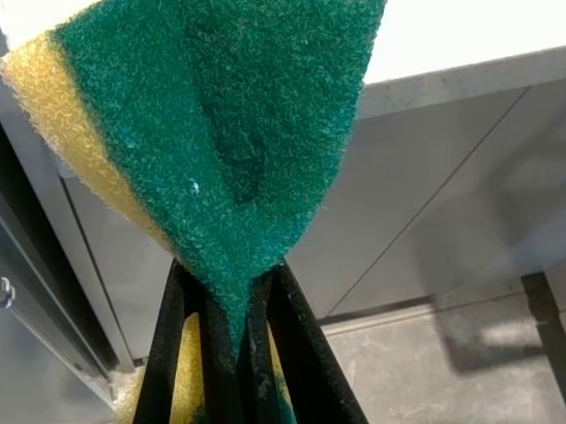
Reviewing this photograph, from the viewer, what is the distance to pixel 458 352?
1.211m

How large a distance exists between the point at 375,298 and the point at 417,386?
22.9cm

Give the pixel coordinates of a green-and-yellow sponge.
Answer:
(214,107)

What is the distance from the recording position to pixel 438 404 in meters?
1.160

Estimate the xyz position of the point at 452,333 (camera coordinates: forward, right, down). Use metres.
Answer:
(1.226, 0.293, 0.216)

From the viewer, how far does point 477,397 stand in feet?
3.863

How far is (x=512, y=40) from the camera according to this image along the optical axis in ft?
1.299

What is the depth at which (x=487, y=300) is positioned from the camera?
126.3 centimetres

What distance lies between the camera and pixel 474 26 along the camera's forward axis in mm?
396

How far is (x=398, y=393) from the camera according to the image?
116.0cm

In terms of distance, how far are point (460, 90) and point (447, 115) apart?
0.244 ft

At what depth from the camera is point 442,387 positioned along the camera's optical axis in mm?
1176

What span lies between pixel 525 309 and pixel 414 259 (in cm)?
49.1

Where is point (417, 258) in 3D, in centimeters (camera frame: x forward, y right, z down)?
(86.4, 16.2, 5.9)
